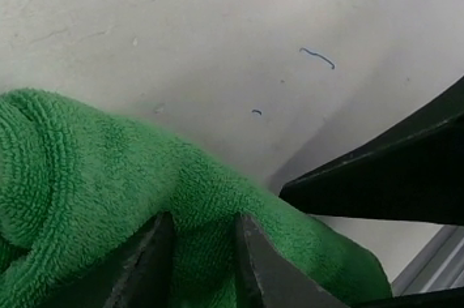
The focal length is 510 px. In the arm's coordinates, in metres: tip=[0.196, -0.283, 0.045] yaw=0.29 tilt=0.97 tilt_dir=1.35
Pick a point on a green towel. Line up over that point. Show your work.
Green towel: pixel (29, 182)
Where the gripper would land: (194, 218)
Gap right in the picture ≈ -0.049 m
Gap up in the picture ≈ 0.015 m
Picture right, in the arm's axes = (cos(yaw), sin(yaw)) = (cos(0.29), sin(0.29)) = (0.958, 0.286)
Picture up, in the arm's axes = (-sin(yaw), cos(yaw)) = (-0.286, 0.958)
Move = gap right · picture right + gap up · picture up = -0.049 · (0.958, 0.286) + 0.015 · (-0.286, 0.958) = (-0.051, 0.000) m
New position = tip + move = (0.196, -0.283) + (-0.051, 0.000) = (0.145, -0.283) m
Distance to move = √((-0.051)² + 0.000²) = 0.051 m
Lined up before the move (within 0.02 m)? 0.051 ≥ 0.02, so no
